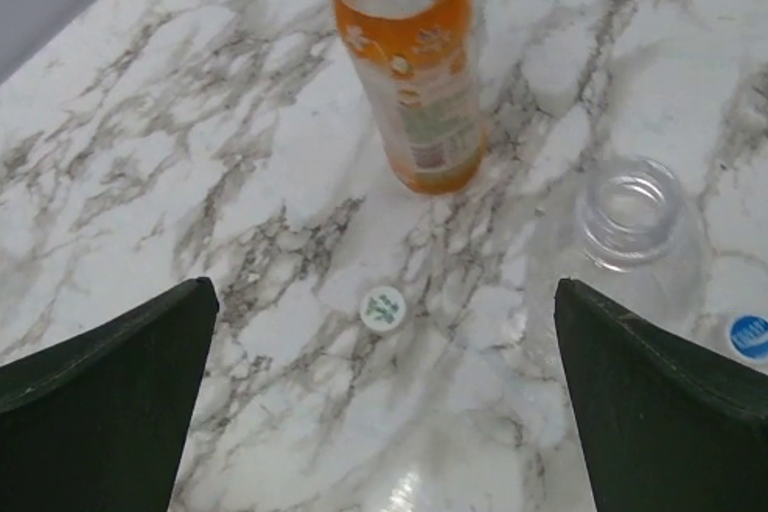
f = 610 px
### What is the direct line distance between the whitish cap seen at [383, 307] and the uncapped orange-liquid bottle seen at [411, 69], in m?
0.158

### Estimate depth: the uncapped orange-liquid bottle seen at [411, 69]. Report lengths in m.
0.279

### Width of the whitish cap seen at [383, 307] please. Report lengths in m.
0.029

